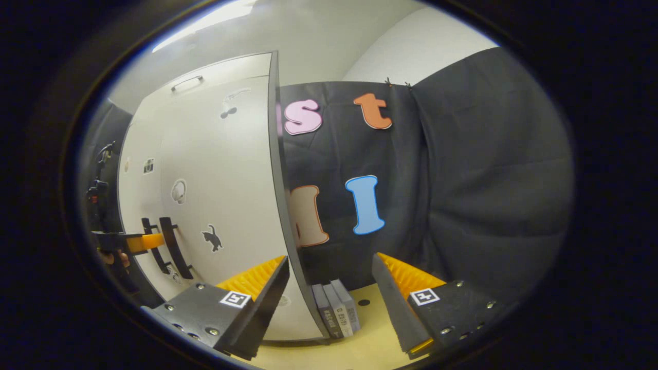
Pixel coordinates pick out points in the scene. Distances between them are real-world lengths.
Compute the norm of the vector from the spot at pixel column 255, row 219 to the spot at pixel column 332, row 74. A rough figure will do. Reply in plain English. Approximately 242cm.
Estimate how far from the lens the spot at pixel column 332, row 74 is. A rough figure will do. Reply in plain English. The camera is 178cm from the spot at pixel column 332, row 74.
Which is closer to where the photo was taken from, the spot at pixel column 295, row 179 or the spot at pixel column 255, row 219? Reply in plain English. The spot at pixel column 255, row 219, I think.
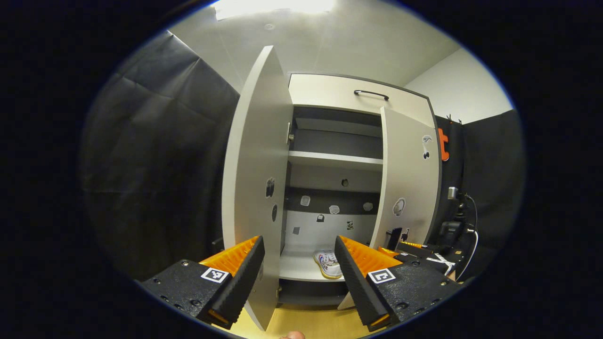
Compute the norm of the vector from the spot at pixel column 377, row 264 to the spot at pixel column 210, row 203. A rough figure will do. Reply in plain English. Approximately 76cm.
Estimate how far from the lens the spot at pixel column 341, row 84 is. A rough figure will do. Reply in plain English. The camera is 36cm from the spot at pixel column 341, row 84.
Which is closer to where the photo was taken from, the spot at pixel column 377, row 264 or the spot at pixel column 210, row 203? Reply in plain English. The spot at pixel column 377, row 264, I think.
